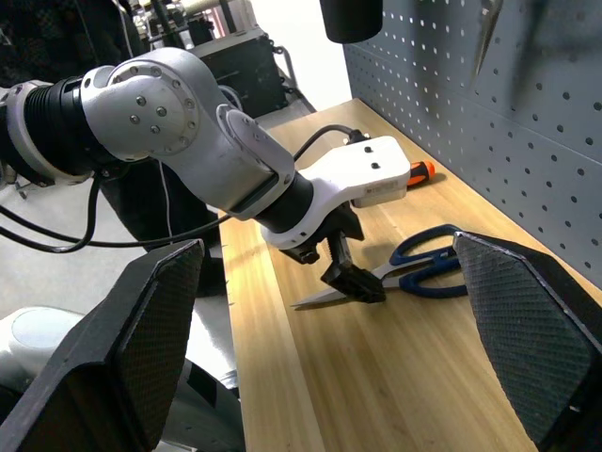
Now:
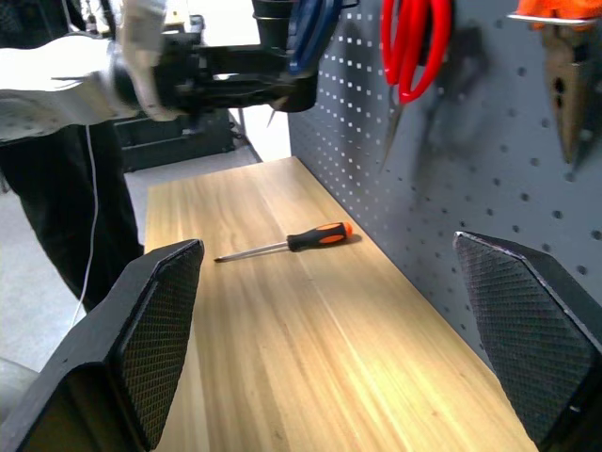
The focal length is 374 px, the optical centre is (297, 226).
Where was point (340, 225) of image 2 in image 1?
[421, 165]
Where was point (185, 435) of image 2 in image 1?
[287, 393]
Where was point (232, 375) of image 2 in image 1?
[325, 331]
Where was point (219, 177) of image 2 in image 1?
[280, 131]
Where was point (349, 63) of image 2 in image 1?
out of view
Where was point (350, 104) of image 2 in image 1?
[422, 22]
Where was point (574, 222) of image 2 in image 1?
out of view
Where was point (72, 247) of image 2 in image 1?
[151, 219]
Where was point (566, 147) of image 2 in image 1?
out of view
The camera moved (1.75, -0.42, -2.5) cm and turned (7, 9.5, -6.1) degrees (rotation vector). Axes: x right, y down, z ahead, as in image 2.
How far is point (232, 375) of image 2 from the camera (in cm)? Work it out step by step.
Same point in image 1: (325, 331)
Lens distortion: small
With the camera's turn undone = (325, 331) rotated by (-7, -9.5, 6.1) degrees = (248, 382)
Parallax in x = 248 − 232 = 16 px
Pixels from centre = 248 − 297 = -49 px
Depth = (focal length × move right − pixels from centre × move ahead) ÷ parallax = (374 × 1.75 − (-49) × (-2.5)) ÷ 16 = (654.5 − 122.5) ÷ 16 = 532 ÷ 16 = 33.2 cm
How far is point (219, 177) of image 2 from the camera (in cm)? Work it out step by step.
Same point in image 1: (280, 131)
Lens distortion: small
With the camera's turn undone = (280, 131) rotated by (-7, -9.5, 6.1) degrees = (226, 173)
Parallax in x = 226 − 219 = 7 px, too small to triangulate
Depth ≈ 70.4 cm
